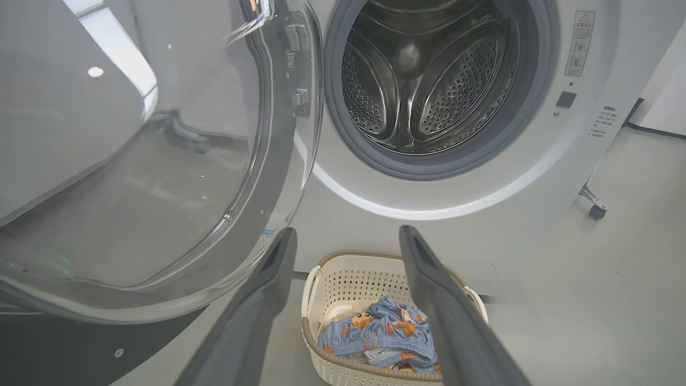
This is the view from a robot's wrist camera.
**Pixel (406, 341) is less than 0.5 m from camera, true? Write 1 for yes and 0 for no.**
1

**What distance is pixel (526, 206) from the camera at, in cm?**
Around 39.6 cm

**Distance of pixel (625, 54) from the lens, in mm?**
Around 286 mm

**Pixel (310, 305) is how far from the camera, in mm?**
Around 392 mm

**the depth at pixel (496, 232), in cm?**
Around 42.5 cm

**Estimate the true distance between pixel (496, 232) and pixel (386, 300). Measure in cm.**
Around 21.2 cm

